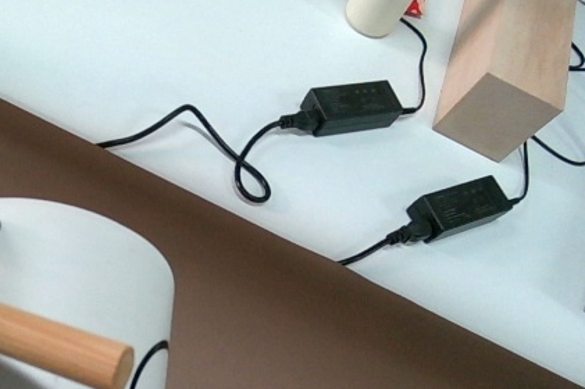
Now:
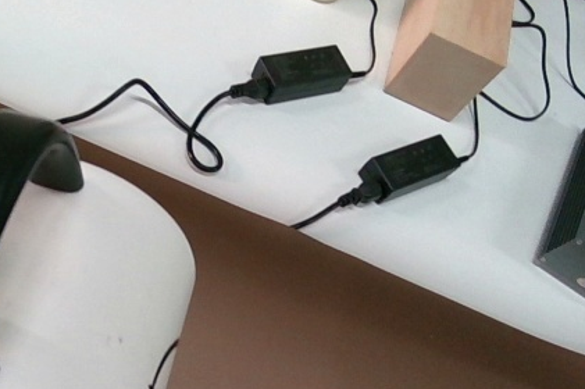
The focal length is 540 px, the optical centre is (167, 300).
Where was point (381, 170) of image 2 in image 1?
[431, 208]
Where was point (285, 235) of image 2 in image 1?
[331, 270]
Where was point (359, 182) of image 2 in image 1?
[408, 220]
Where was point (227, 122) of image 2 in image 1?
[275, 153]
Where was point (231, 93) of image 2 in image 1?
[281, 124]
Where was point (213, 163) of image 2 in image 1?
[260, 193]
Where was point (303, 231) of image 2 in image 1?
[350, 267]
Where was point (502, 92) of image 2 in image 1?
[552, 135]
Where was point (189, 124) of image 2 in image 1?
[238, 153]
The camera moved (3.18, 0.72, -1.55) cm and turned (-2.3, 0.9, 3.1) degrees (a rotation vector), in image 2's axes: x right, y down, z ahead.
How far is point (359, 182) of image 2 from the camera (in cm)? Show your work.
Same point in image 1: (408, 220)
Lens distortion: small
With the camera's turn undone = (408, 220) rotated by (2.3, -0.9, -3.1) degrees = (394, 186)
Parallax in x = 394 − 359 = 35 px
Pixels from centre = 394 − 167 = 227 px
Depth = (focal length × move right − pixels from centre × move ahead) ÷ parallax = (540 × 3.18 − 227 × (-1.55)) ÷ 35 = (1717.2 − (-351.85)) ÷ 35 = 2069.05 ÷ 35 = 59.1 cm
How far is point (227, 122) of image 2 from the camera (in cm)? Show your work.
Same point in image 1: (275, 153)
Lens distortion: small
With the camera's turn undone = (275, 153) rotated by (2.3, -0.9, -3.1) degrees = (259, 124)
Parallax in x = 259 − 227 = 32 px
Pixels from centre = 259 − 167 = 92 px
Depth = (focal length × move right − pixels from centre × move ahead) ÷ parallax = (540 × 3.18 − 92 × (-1.55)) ÷ 32 = (1717.2 − (-142.6)) ÷ 32 = 1859.8 ÷ 32 = 58.1 cm
